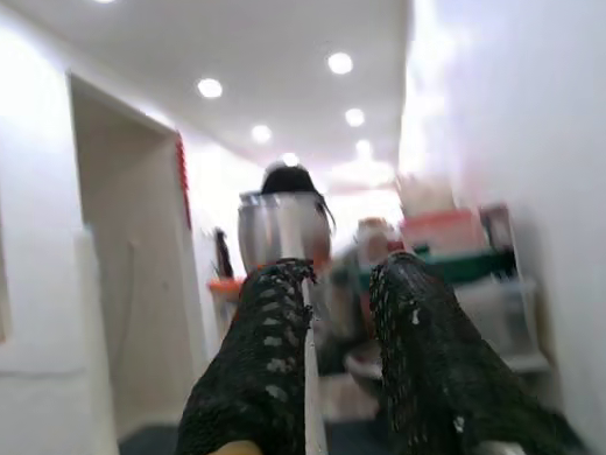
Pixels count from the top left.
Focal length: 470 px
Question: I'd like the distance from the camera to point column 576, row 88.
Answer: Around 60.6 cm.

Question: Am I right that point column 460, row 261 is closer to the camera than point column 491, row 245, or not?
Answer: Yes

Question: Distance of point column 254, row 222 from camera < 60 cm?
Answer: No

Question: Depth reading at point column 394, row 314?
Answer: Point column 394, row 314 sits about 8.2 cm away.

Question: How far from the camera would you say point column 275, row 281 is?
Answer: Somewhere near 8.3 cm.

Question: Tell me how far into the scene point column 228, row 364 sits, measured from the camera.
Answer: Close to 6.6 cm.

